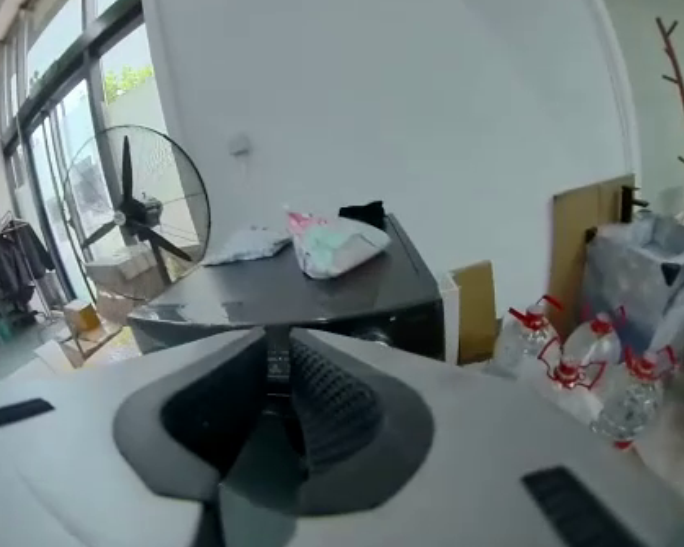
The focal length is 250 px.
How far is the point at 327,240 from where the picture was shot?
1.316 ft

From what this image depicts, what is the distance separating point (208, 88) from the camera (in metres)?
0.80

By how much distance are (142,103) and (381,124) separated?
5.343 ft

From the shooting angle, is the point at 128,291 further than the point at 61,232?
No

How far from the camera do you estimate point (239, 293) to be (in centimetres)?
44.5

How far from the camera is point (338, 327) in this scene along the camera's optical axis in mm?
329

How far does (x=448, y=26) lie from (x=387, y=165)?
626mm

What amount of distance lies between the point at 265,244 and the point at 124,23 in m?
2.09

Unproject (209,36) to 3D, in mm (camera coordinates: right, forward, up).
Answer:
(-544, 672, 1054)

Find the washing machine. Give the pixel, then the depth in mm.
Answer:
(319, 297), 383 mm

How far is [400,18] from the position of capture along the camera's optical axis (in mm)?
660

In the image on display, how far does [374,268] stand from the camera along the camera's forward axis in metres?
0.44

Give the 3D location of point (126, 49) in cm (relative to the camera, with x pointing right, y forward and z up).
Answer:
(-150.1, 85.8, 158.7)

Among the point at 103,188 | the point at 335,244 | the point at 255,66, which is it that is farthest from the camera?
the point at 103,188

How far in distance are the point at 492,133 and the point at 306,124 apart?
76.3cm

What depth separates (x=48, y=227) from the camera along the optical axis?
1.59m

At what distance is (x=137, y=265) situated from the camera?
3.736 ft

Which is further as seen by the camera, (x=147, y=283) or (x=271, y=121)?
(x=147, y=283)
